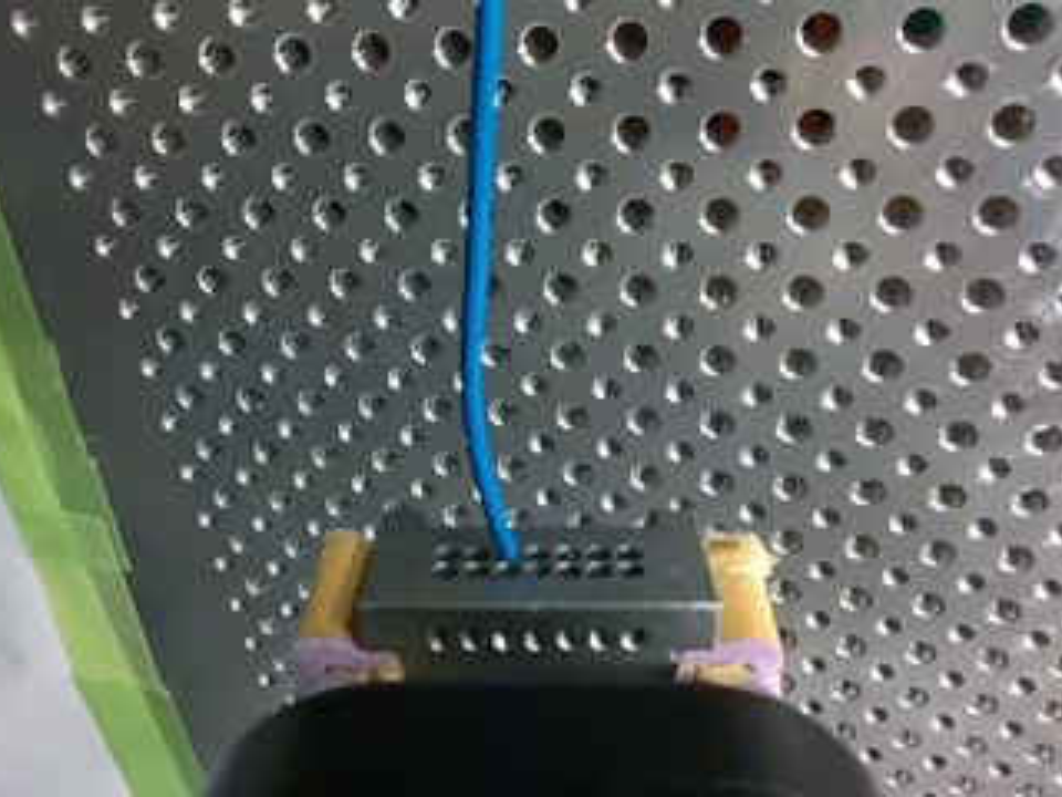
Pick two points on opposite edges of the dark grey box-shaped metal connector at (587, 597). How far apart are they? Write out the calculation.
Real span ≈ 4.2 cm
Opposite edges: (360, 595), (715, 599)
Apparent span = sqrt((715 - 360)^2 + (599 - 595)^2) = 355 px
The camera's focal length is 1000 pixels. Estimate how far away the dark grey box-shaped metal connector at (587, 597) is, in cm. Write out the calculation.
Depth = focal length * real span / apparent span = 1000 * 4.2 / 355 = 11.8 cm
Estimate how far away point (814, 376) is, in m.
0.258
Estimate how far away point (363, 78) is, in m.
0.239
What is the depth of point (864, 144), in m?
0.222
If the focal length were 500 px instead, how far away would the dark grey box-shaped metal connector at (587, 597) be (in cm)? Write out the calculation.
Depth = focal length * real span / apparent span = 500 * 4.2 / 355 = 5.9 cm
